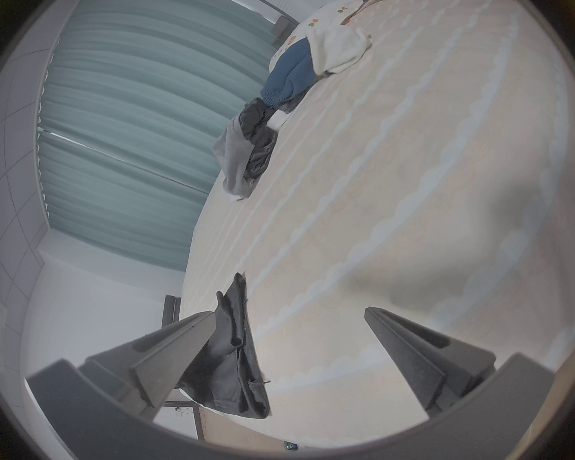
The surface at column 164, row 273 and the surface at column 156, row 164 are 1.79 m apart.
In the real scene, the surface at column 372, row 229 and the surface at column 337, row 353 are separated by 0.11 m, point to point.
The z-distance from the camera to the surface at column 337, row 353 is 0.12 m.
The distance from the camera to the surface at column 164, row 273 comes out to 2.22 m.
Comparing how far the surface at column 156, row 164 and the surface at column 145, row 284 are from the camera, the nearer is the surface at column 156, row 164.
